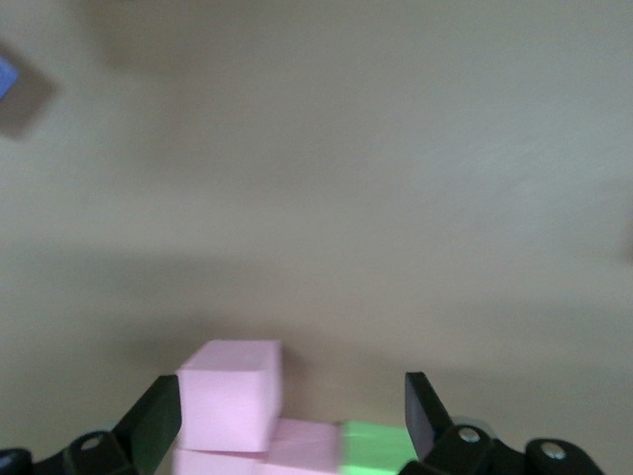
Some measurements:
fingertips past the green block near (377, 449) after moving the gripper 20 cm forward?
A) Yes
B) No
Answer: A
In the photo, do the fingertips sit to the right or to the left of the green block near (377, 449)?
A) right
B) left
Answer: B
